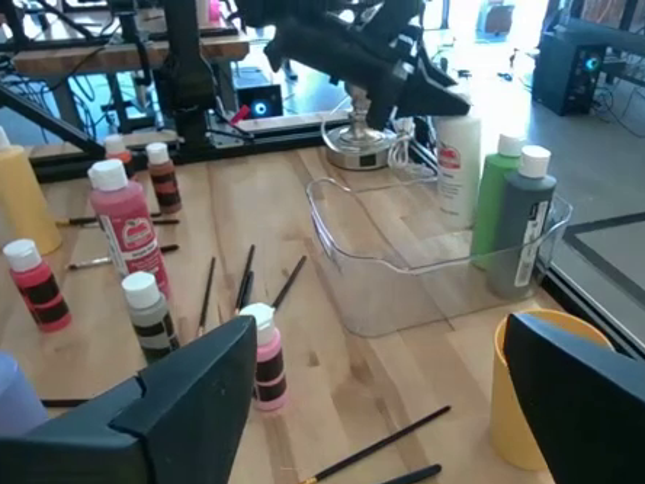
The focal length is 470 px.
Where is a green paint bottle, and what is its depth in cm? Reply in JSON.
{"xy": [500, 166], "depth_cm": 48.9}
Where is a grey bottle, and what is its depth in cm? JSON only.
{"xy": [529, 188], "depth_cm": 45.0}
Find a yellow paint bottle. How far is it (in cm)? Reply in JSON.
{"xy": [3, 160], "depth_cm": 53.9}
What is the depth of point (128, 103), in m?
2.59
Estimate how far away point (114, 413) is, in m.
0.06
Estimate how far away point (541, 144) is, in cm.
299.1
